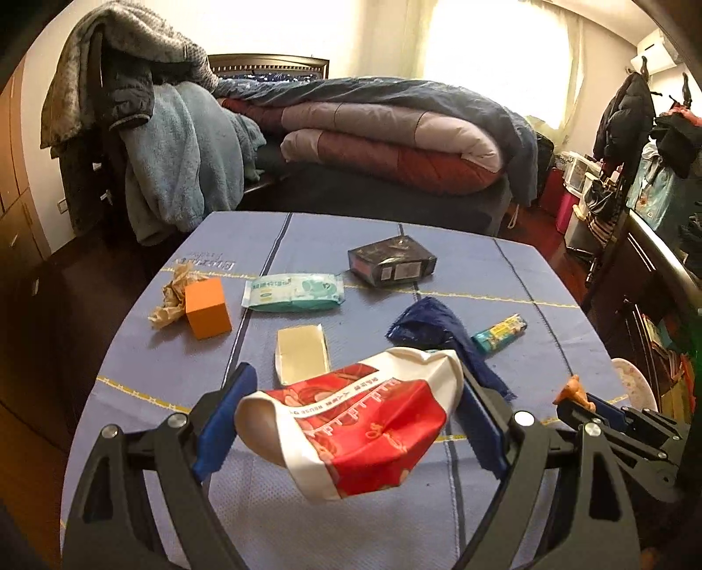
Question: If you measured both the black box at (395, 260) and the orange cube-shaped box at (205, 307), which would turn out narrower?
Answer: The orange cube-shaped box

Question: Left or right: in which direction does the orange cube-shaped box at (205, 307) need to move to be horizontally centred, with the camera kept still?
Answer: Right

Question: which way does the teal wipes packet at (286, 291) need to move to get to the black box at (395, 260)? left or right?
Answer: Right

